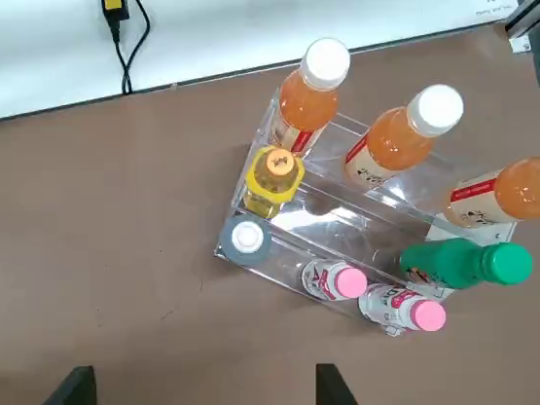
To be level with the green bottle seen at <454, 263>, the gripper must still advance 301 mm.
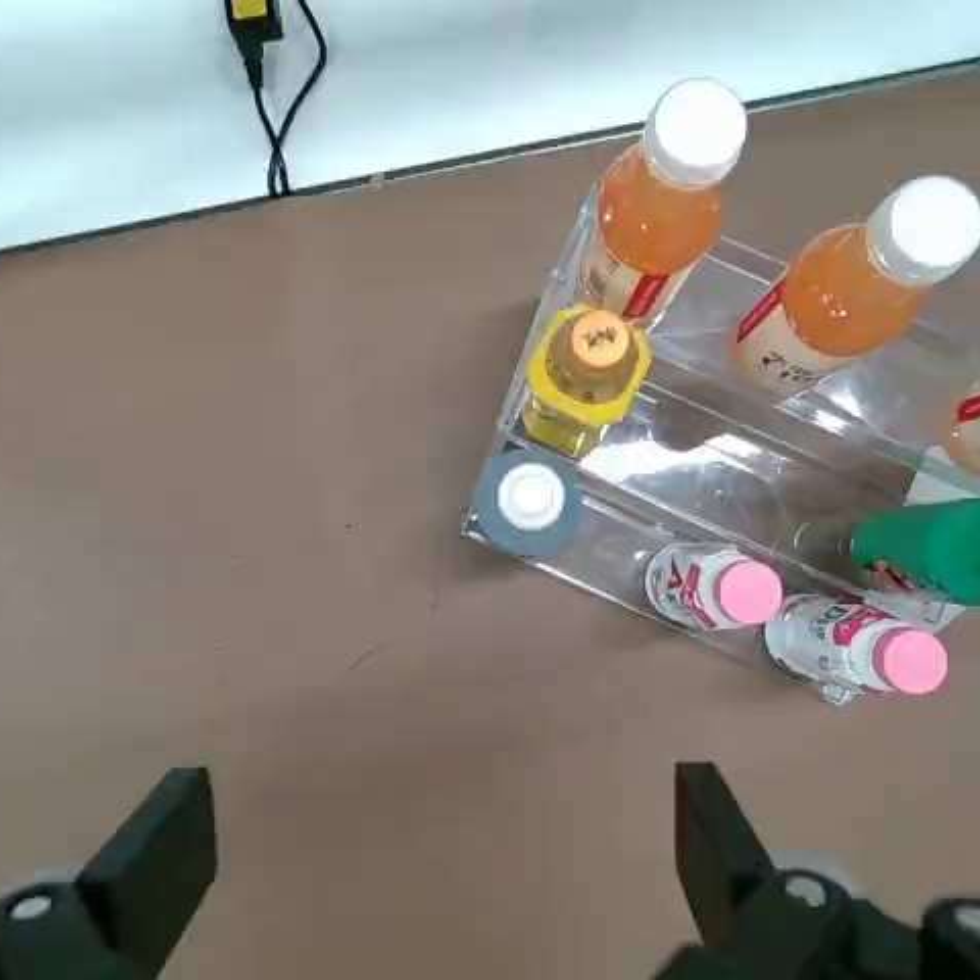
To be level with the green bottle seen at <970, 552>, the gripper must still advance 298 mm.
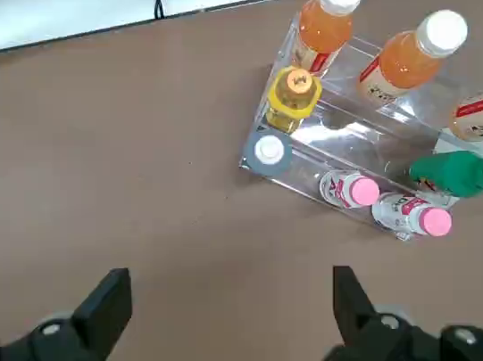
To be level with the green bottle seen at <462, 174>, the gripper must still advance 298 mm.
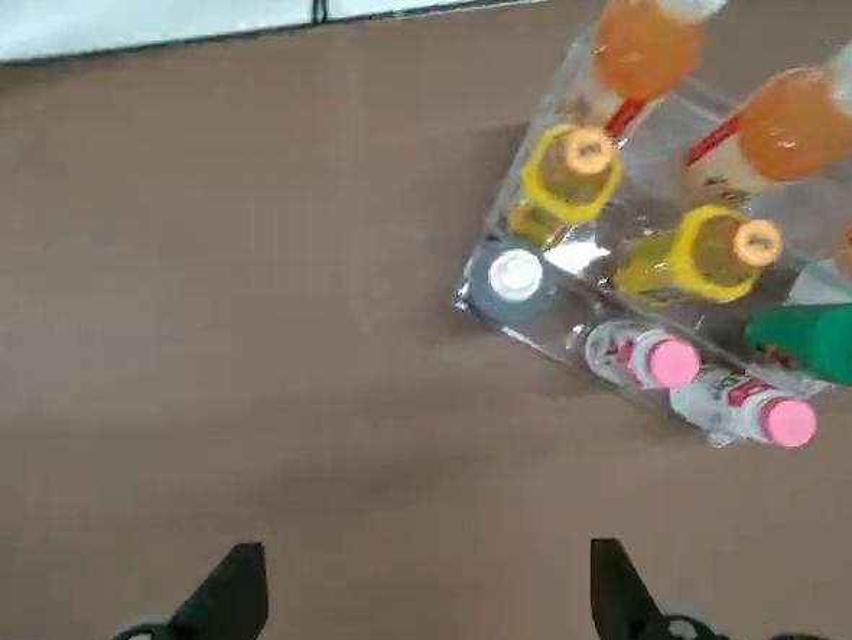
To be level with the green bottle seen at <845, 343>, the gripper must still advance 268 mm.
